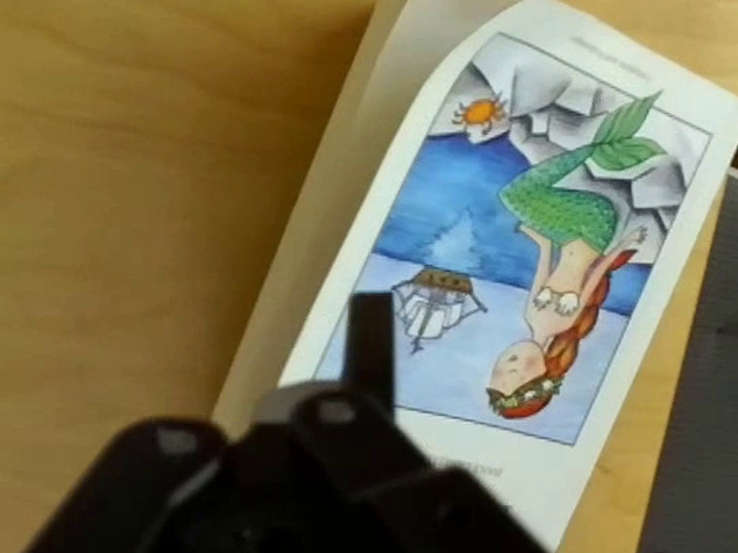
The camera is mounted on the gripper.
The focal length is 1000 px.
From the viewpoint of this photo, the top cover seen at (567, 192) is 29.9 cm away.
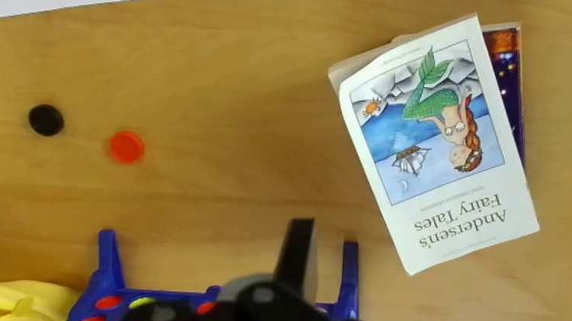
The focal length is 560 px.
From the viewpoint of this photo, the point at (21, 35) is 57.2 cm away.
